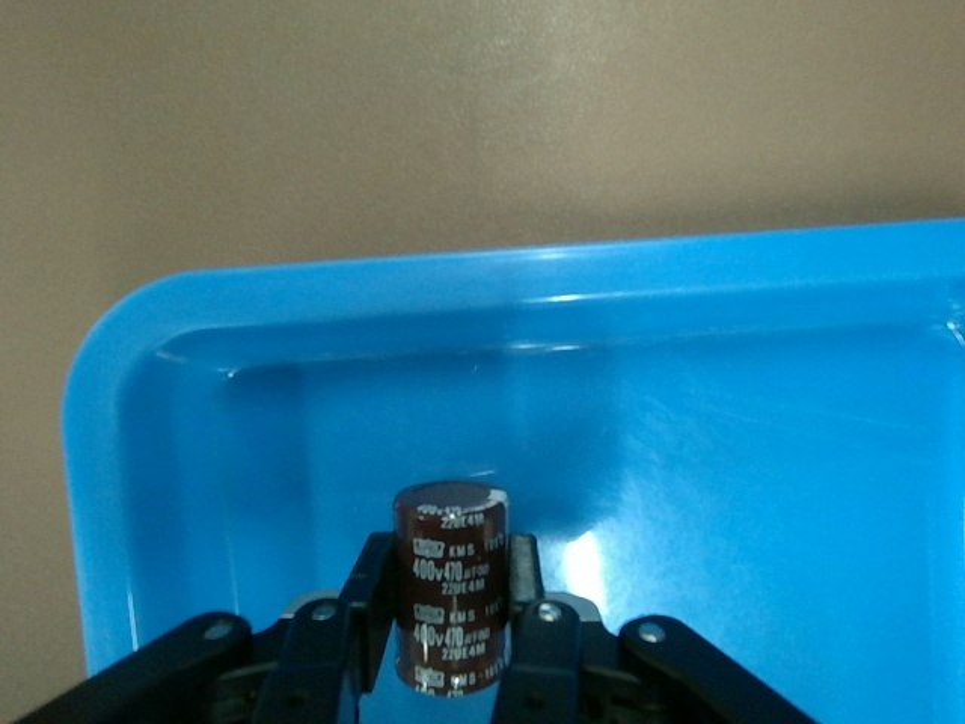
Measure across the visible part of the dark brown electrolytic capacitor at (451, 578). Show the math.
Physical size ≈ 5.0 cm
Endpoints: (451, 481), (451, 696)
Apparent size = 696 - 481 = 215 px
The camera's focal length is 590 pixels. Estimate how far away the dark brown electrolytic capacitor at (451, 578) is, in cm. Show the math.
Distance from the camera = focal length · physical size / apparent size = 590 · 5.0 / 215 = 13.7 cm
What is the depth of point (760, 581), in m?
0.168
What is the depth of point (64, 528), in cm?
16.9
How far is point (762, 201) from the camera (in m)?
0.164
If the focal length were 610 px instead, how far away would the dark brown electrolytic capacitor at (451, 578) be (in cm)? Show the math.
Distance from the camera = focal length · physical size / apparent size = 610 · 5.0 / 215 = 14.2 cm
